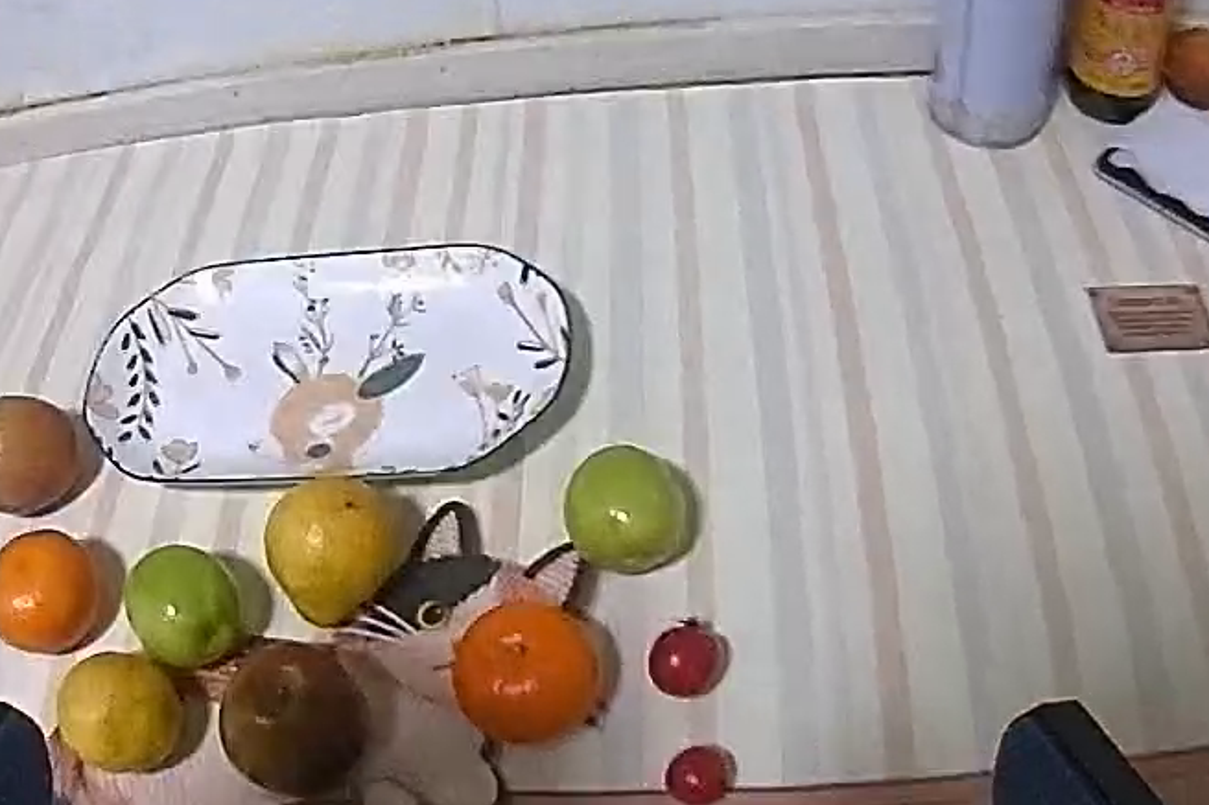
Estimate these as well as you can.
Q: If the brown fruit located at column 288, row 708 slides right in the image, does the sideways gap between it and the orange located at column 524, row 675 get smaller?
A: yes
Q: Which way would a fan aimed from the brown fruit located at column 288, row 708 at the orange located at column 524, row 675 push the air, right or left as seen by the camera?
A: right
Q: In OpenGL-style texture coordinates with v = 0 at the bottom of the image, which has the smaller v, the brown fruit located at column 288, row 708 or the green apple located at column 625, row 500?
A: the brown fruit
